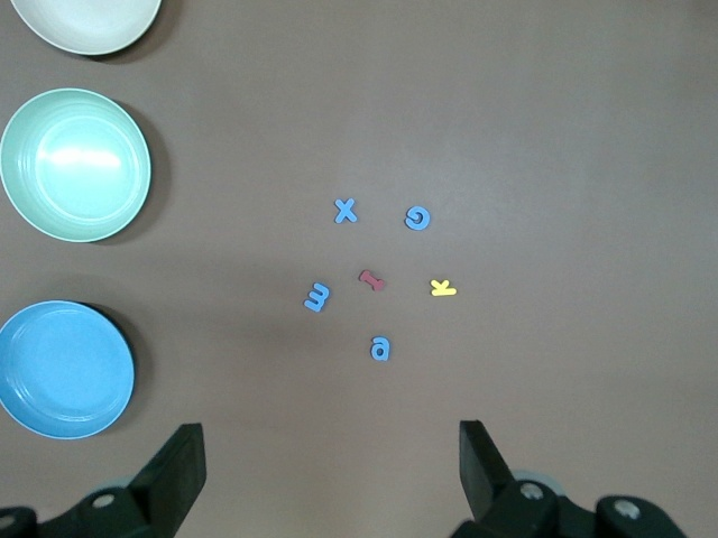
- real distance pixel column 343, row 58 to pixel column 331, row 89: 42 mm
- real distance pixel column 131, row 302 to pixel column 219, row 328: 129 mm
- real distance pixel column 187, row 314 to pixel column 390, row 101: 404 mm
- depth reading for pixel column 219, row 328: 611 mm
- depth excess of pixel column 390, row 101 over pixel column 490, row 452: 452 mm
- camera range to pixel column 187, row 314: 609 mm
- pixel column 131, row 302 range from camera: 608 mm
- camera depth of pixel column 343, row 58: 570 mm
